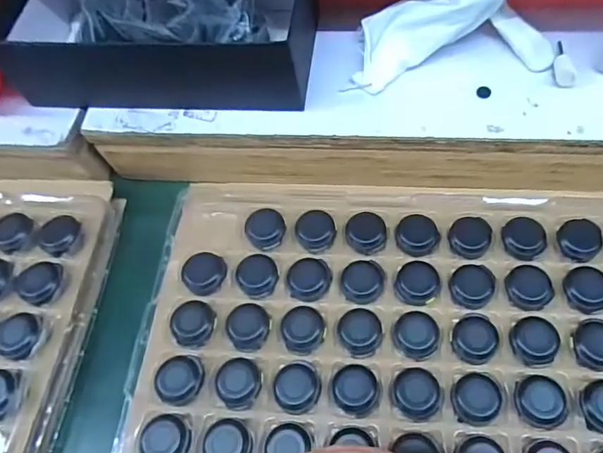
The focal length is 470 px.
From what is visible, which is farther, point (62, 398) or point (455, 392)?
point (62, 398)

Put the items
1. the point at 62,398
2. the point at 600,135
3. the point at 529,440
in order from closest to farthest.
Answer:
the point at 529,440
the point at 600,135
the point at 62,398

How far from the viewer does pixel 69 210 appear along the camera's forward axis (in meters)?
0.36

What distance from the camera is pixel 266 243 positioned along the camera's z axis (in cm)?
34.6

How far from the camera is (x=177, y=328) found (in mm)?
323

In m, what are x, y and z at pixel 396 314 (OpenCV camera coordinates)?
(0.063, 0.058, 0.308)

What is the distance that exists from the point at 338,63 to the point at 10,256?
27.0 cm

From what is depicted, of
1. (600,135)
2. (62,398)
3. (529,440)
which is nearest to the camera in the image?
(529,440)

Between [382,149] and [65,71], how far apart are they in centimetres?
22.6

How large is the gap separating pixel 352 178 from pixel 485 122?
0.10 meters

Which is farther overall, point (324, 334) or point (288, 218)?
point (288, 218)

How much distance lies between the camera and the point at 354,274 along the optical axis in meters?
0.33

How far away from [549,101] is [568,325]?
5.86 inches

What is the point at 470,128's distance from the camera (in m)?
0.30

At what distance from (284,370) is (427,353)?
0.09m

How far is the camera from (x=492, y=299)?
0.989 feet

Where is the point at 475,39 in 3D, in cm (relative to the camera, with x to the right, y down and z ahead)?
(12.7, -13.6, 33.4)

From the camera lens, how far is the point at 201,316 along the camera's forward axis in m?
0.33

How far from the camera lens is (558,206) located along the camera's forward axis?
0.32m

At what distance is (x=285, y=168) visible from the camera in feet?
1.17

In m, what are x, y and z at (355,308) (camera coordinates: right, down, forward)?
(0.037, 0.055, 0.314)

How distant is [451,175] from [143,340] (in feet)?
0.81

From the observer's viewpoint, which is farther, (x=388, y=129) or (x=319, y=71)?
(x=319, y=71)
